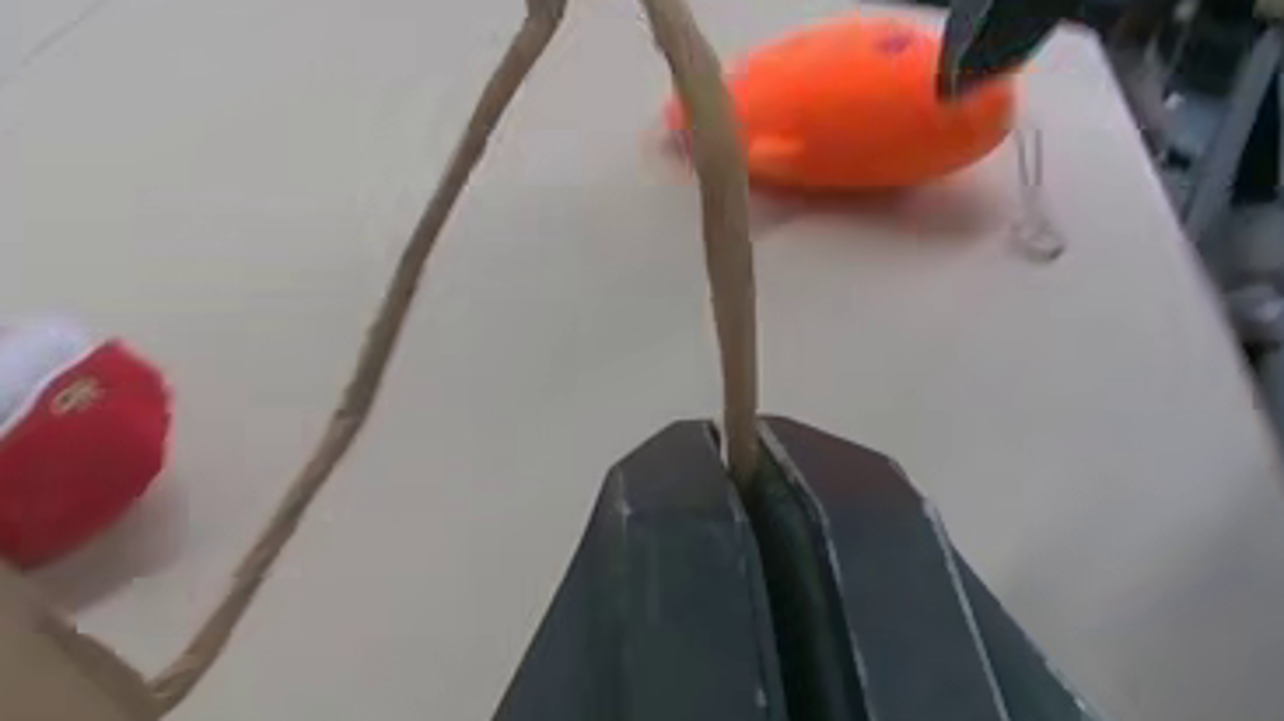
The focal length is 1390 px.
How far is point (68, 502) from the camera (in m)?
0.290
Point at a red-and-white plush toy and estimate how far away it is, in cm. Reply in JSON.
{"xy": [15, 432], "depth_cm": 28.2}
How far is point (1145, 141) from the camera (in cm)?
55.7
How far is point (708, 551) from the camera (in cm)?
7.4
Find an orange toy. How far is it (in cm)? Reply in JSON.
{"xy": [841, 110], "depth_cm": 44.3}
